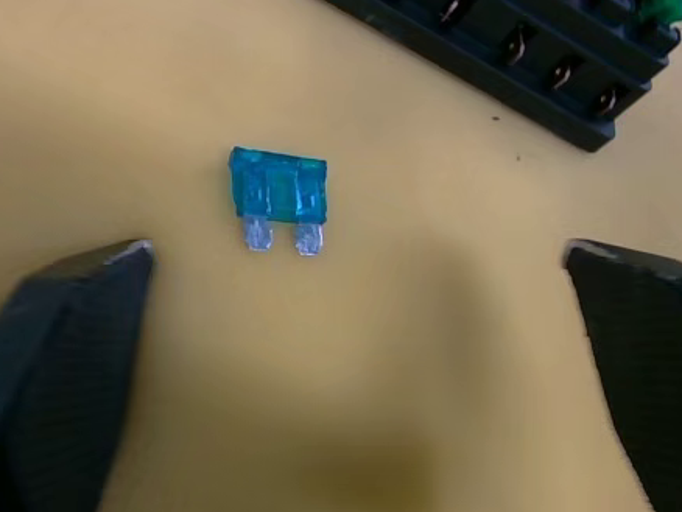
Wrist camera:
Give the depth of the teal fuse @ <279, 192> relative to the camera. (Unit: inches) 4.4 in from the camera.
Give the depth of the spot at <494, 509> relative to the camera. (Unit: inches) 4.1 in from the camera.
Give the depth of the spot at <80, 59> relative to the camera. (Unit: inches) 4.4 in from the camera.
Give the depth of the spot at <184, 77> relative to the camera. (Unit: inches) 4.8 in from the camera.
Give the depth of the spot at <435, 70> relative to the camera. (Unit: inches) 6.6 in from the camera.
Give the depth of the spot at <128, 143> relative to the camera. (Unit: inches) 4.2 in from the camera.
